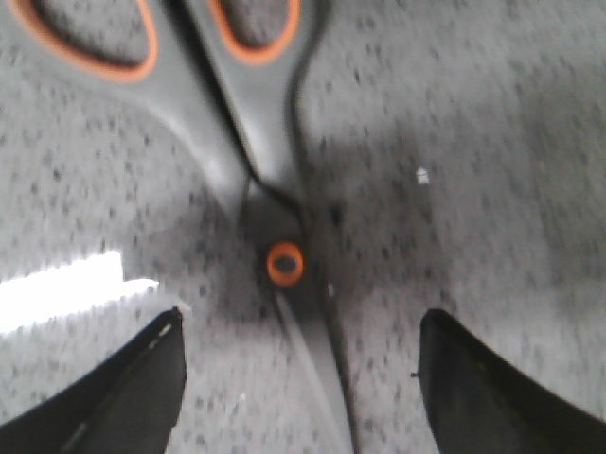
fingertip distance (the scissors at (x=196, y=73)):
7.7 centimeters.
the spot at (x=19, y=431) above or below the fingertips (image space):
Below.
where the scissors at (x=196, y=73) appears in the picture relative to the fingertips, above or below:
Above.
